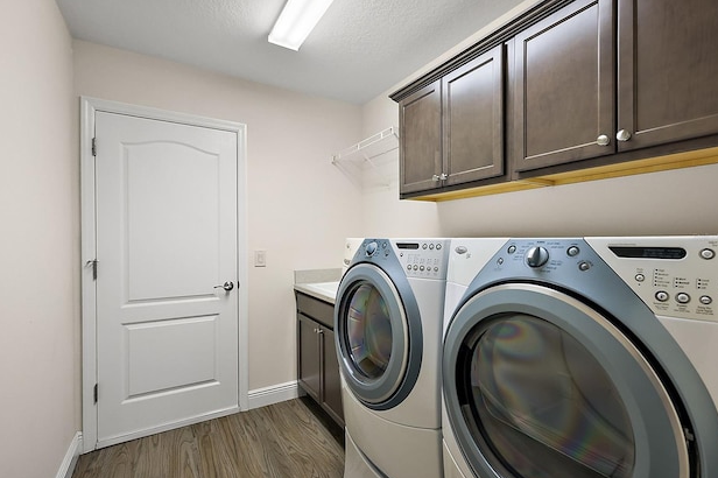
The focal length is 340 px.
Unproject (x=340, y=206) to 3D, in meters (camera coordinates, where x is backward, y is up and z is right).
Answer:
(-3.03, 0.28, -0.16)

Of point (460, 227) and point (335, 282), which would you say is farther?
point (335, 282)

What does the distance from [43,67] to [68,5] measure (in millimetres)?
490

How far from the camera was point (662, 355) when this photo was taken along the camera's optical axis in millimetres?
680

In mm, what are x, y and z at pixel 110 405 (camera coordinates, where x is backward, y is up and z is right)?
(-2177, -1042, -1562)

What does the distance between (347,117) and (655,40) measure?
2.34 metres

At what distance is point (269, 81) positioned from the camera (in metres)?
2.63

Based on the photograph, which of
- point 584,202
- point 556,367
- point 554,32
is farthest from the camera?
point 584,202

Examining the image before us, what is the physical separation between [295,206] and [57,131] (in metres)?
1.50

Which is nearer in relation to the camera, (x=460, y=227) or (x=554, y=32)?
(x=554, y=32)

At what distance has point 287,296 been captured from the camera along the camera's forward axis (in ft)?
9.12

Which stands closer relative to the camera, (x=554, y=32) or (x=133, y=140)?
(x=554, y=32)

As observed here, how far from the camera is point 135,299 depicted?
2.25 meters

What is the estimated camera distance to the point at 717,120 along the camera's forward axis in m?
0.89

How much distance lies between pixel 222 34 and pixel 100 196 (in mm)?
1238

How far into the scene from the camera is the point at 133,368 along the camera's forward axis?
224 centimetres

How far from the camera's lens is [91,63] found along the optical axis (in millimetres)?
2125

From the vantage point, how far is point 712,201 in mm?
1151

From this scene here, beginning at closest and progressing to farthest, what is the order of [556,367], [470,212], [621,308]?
1. [621,308]
2. [556,367]
3. [470,212]

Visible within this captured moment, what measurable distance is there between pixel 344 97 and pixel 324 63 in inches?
22.6

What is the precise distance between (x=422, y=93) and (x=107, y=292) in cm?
226

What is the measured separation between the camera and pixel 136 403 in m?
2.25

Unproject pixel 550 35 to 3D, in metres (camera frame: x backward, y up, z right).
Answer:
(-1.28, 0.76, 0.72)
